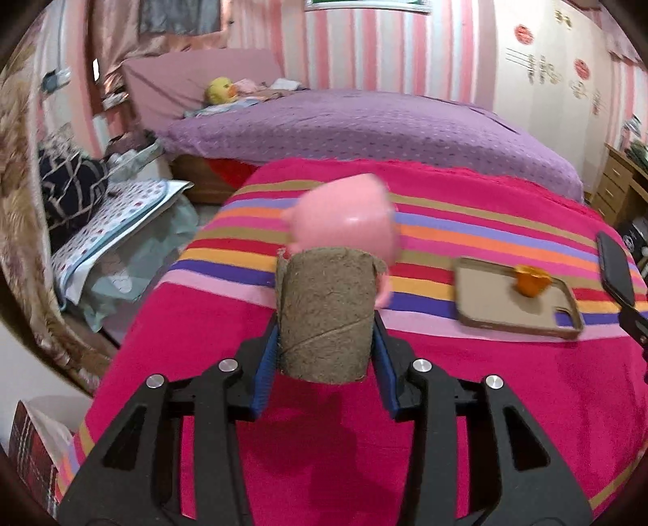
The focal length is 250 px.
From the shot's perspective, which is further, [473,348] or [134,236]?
[134,236]

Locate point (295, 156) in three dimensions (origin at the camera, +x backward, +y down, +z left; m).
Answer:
(-0.935, -0.400, 0.113)

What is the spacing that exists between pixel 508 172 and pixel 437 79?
6.800ft

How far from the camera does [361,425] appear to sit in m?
0.119

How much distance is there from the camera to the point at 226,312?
0.179m

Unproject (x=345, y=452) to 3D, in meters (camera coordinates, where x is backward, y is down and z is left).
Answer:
(-0.106, 0.107, -0.012)

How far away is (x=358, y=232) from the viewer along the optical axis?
0.536 feet

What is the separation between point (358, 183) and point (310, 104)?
1259 millimetres

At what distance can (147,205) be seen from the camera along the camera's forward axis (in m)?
0.431

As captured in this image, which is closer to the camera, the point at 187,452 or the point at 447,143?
the point at 187,452

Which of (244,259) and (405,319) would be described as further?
(244,259)

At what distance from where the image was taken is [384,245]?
16.6 centimetres

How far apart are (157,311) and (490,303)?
282 mm

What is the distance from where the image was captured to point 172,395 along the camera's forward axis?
0.061 m

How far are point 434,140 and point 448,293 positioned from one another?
2.566ft

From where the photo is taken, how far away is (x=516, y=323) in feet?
0.514

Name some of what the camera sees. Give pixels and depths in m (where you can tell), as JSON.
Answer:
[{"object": "brown cardboard tube", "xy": [326, 314], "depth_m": 0.096}, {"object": "pink mug", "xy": [344, 221], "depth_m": 0.164}, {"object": "striped pink blanket", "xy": [324, 425], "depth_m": 0.119}, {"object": "plaid bag", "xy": [33, 445]}]

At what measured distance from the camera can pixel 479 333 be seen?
15.8 centimetres
